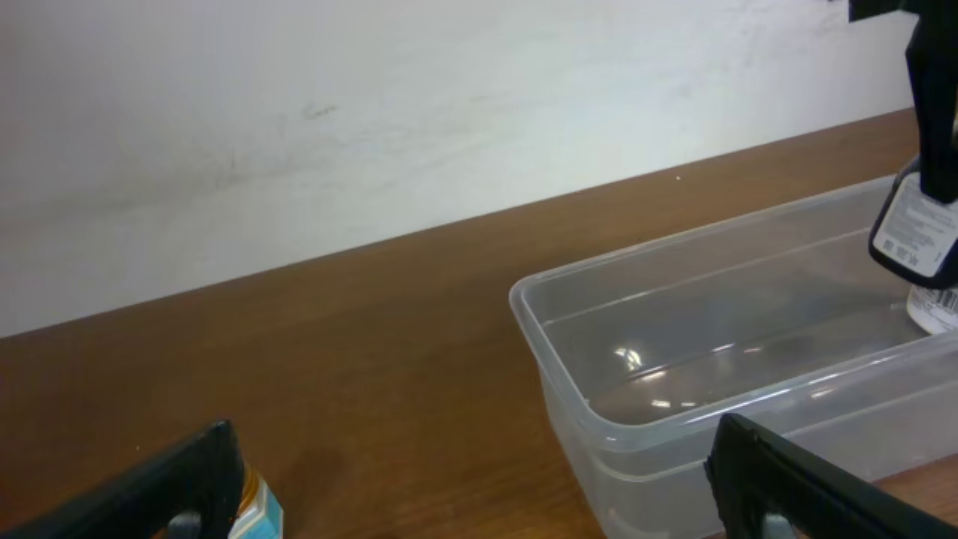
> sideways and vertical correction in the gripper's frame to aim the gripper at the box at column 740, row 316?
182 mm right, then 106 mm down
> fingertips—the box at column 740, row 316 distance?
305 mm
